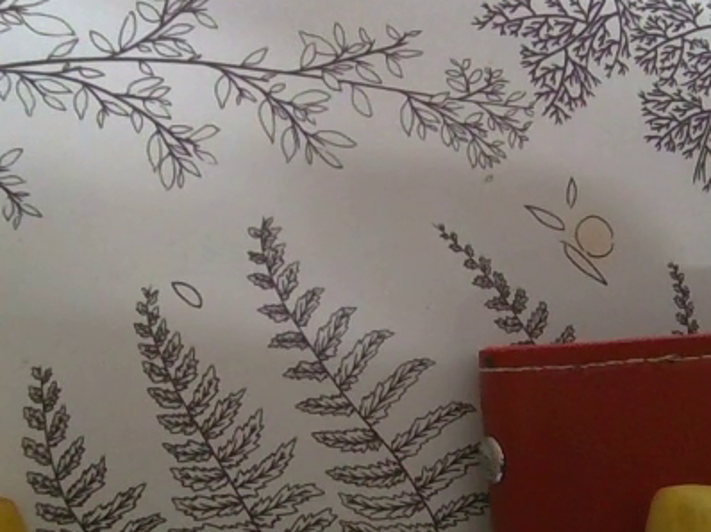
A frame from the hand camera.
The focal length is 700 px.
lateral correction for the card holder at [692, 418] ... right
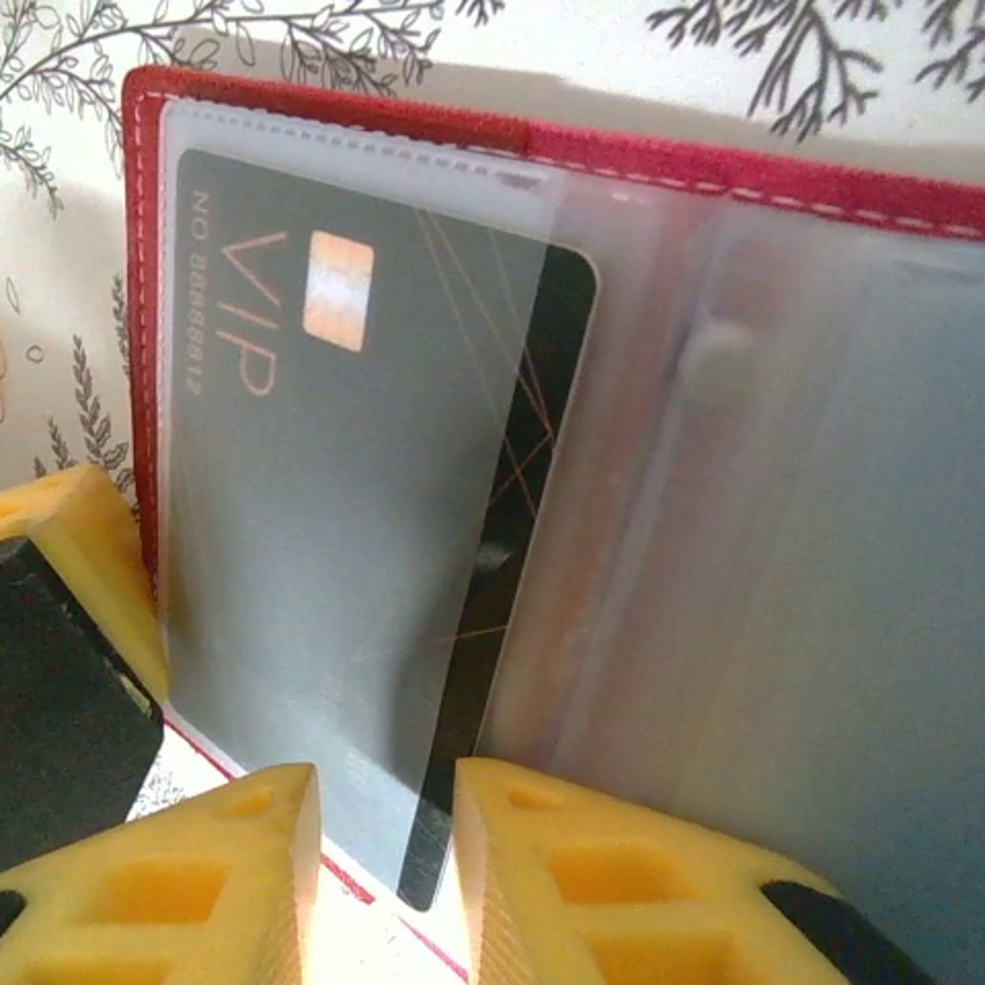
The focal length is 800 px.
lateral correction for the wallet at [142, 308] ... left
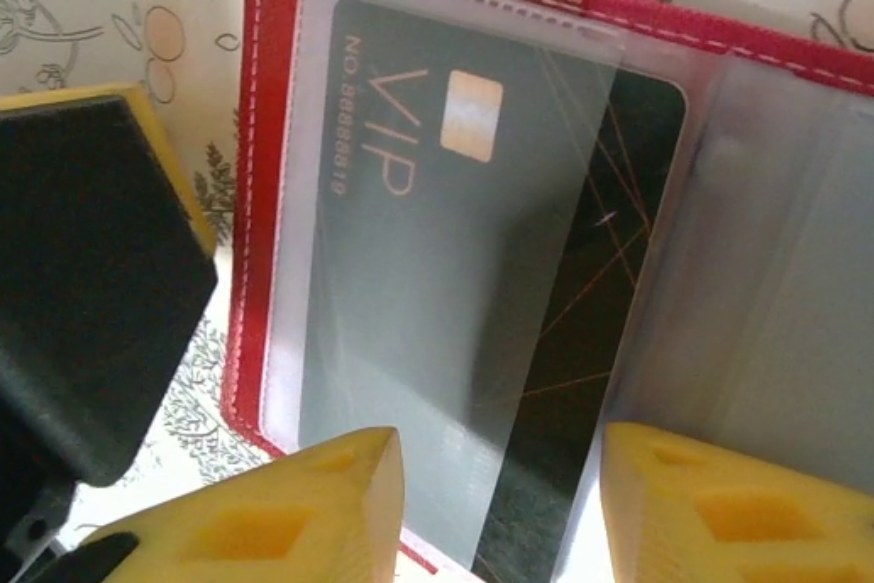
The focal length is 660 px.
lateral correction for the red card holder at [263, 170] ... left
